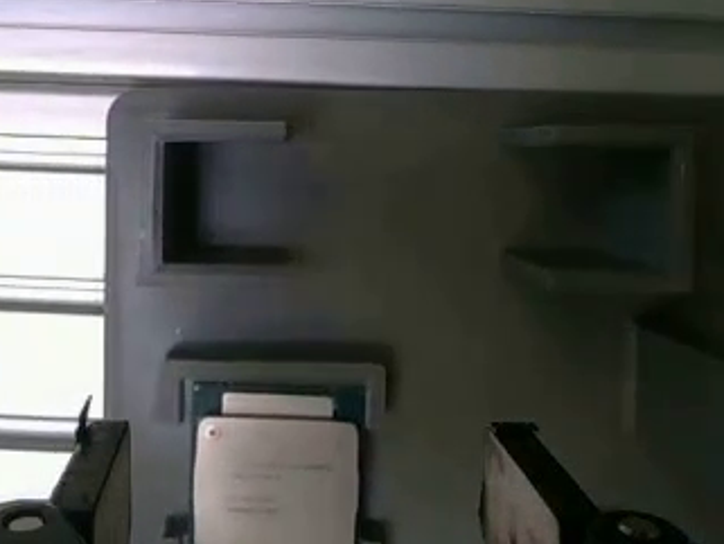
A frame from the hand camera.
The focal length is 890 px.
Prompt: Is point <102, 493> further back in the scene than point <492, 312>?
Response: no

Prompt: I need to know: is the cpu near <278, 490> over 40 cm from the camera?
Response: no

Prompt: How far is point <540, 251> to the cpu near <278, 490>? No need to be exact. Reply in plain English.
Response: From point <540, 251> to the cpu near <278, 490> it is 9 cm.

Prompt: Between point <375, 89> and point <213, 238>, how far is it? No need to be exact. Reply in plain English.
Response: The direct distance between point <213, 238> and point <375, 89> works out to 6 cm.

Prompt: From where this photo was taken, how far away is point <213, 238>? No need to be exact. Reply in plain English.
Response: The range from the camera to point <213, 238> is 24 cm.

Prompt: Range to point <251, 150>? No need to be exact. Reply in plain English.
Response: From where the picture was taken, point <251, 150> is about 24 cm away.

